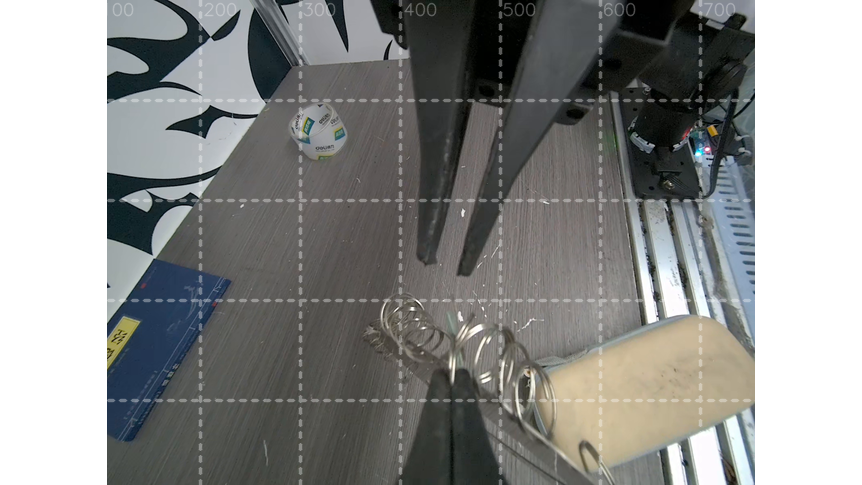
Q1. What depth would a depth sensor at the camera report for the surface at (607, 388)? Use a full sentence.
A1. From the lens, the surface at (607, 388) is about 0.219 metres away.

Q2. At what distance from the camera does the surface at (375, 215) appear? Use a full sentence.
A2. By my estimate, the surface at (375, 215) is 0.416 metres from the camera.

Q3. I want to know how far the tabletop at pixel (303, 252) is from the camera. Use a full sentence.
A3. In this image, the depth of the tabletop at pixel (303, 252) is roughly 0.415 metres.

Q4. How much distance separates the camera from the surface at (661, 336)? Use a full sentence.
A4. The surface at (661, 336) appears at a camera distance of 0.225 metres.

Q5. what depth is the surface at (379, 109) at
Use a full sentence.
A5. The camera's distance to the surface at (379, 109) comes out to 0.535 metres.

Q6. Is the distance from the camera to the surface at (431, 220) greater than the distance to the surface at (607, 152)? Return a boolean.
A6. false

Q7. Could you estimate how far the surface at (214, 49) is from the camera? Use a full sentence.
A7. From the viewpoint of this photo, the surface at (214, 49) is 0.559 metres away.

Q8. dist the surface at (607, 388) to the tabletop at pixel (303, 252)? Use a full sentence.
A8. The tabletop at pixel (303, 252) lies at a distance from the surface at (607, 388) of about 0.399 metres.

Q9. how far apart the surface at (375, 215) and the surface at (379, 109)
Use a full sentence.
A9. Going straight from the surface at (375, 215) to the surface at (379, 109) covers 0.241 metres.

